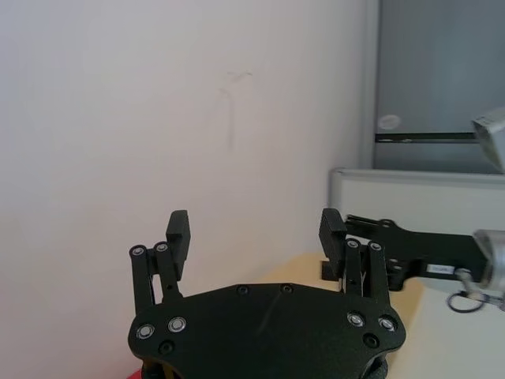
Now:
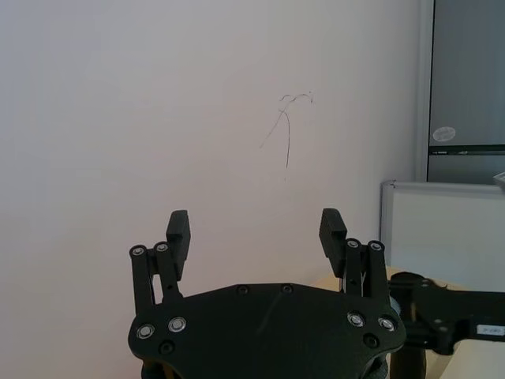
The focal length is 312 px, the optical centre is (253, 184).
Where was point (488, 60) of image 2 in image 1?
[429, 50]
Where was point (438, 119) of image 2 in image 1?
[384, 108]
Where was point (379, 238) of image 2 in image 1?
hidden
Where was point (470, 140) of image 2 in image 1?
[413, 128]
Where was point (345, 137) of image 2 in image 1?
[293, 123]
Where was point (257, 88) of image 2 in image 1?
[194, 63]
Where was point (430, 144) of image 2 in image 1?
[376, 132]
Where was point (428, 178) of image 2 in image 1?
[374, 164]
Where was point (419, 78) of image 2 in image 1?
[366, 65]
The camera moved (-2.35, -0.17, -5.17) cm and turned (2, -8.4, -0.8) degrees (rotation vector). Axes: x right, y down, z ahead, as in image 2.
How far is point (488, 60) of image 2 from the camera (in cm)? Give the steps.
In image 1: (429, 50)
Lens distortion: small
Corrected for the turn = (429, 50) rotated by (-2, 8.4, 0.8) degrees = (494, 53)
Disparity in y = 53 - 60 = -7 px, too small to triangulate
Estimated depth: about 94.9 cm
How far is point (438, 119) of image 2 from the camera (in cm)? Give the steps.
In image 1: (384, 108)
Lens distortion: small
Corrected for the turn = (384, 108) rotated by (-2, 8.4, 0.8) degrees = (441, 116)
Disparity in x = 441 - 438 = 3 px, too small to triangulate
Estimated depth: about 105.6 cm
